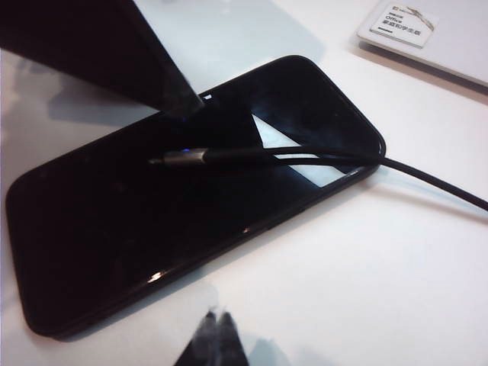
Give the horizontal offset in the image from the fingertips to the white box @ (427,31). Roughly is fine. 11 centimeters right.
Is the white box @ (427,31) beyond where the jaws end up after a 10 centimeters advance along their pointing direction? Yes.
Where does the charger plug @ (184,158) sit, left or right, with respect to the gripper? Left.
vertical offset of the charger plug @ (184,158) from the tool axis in the gripper frame? Roughly is fine. 1 centimeter up.
